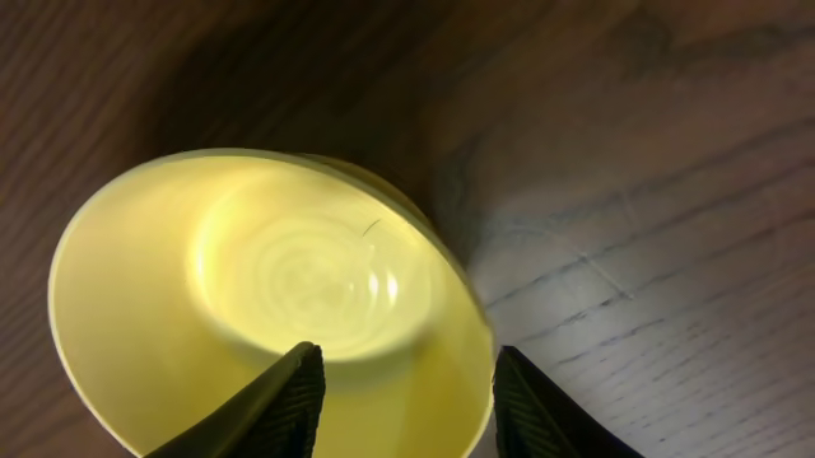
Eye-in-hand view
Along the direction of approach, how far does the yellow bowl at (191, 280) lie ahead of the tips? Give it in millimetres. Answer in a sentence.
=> In the pointing direction, the distance still to close between the jaws and the yellow bowl at (191, 280) is 50 millimetres.
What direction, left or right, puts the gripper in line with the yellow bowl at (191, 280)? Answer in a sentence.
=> With the gripper as reference, the yellow bowl at (191, 280) sits to the left.
